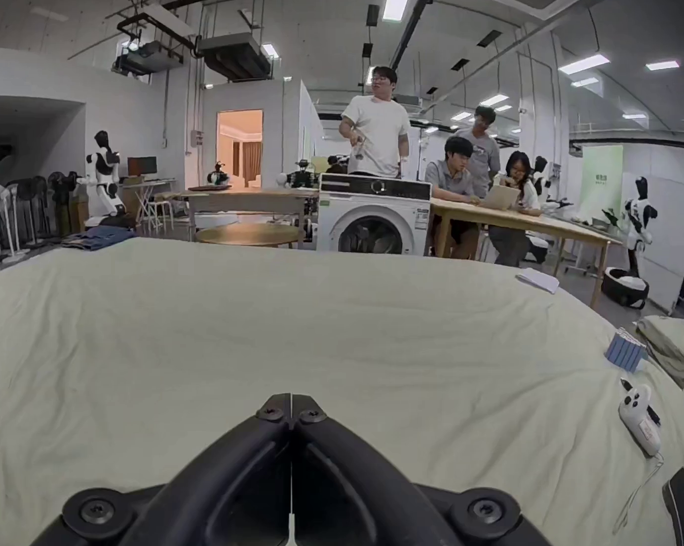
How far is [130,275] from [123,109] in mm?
5603

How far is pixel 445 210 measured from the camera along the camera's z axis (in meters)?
1.421

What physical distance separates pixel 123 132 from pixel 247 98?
2.825 m

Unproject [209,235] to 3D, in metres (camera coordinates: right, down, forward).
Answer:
(-0.867, -0.250, 1.689)

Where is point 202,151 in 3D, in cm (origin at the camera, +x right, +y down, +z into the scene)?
(-316.9, -289.5, 558.8)

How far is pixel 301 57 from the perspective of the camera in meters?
7.127

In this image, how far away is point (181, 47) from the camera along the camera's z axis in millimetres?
3924

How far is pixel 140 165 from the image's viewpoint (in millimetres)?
4094

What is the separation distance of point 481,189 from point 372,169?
1.129 meters

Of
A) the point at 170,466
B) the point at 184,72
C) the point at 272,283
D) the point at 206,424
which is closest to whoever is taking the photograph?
the point at 170,466

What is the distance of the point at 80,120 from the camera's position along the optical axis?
277.8 cm

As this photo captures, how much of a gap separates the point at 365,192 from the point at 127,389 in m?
1.299

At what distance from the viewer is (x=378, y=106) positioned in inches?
72.02

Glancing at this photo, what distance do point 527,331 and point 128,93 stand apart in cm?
652.1

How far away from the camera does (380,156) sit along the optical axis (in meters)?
1.868

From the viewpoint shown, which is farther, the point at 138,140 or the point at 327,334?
the point at 138,140

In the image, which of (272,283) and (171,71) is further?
(171,71)

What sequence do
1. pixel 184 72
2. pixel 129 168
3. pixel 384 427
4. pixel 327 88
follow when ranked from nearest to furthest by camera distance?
pixel 384 427 → pixel 129 168 → pixel 184 72 → pixel 327 88

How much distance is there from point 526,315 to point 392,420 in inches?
19.58

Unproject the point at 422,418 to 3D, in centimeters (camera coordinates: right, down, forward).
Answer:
(10.1, 16.9, 29.9)

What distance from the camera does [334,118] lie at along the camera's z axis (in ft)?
25.389

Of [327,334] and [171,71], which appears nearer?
[327,334]

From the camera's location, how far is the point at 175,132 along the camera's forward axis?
4.774 metres
